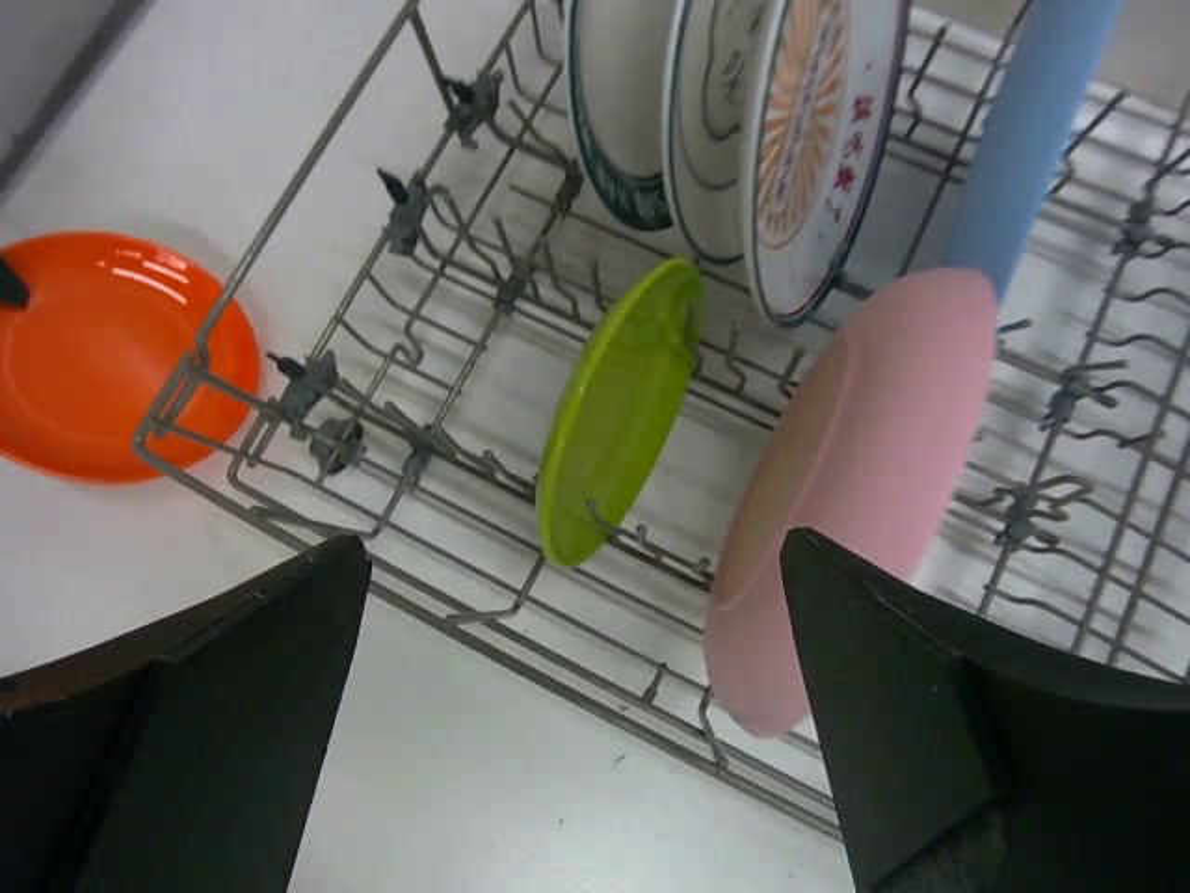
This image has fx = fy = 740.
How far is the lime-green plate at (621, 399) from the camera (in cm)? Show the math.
Physical span ≈ 13.9 cm
Edges: (552, 560), (682, 259)
Span in pixels = √((682 − 552)² + (560 − 259)²) = 328 px
Distance from the camera = focal length × physical span / span in pixels = 740 × 13.9 / 328 = 31.4 cm
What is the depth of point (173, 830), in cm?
8.1
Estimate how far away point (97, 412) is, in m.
0.44
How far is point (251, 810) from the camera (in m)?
0.10
